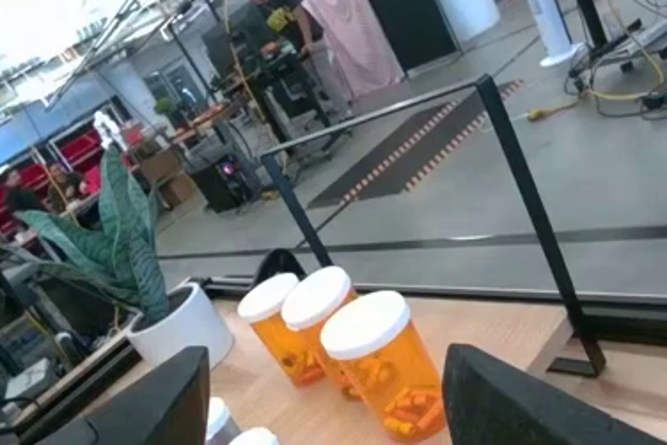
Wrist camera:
Q1. distance from fingertips to the round white cap located at x=261, y=304? Tell me briefly.
A1. It measures 269 millimeters.

Q2. The gripper tips — how far from the small orange bottle located at x=371, y=341? Tell me briefly.
A2. The gap is 163 millimeters.

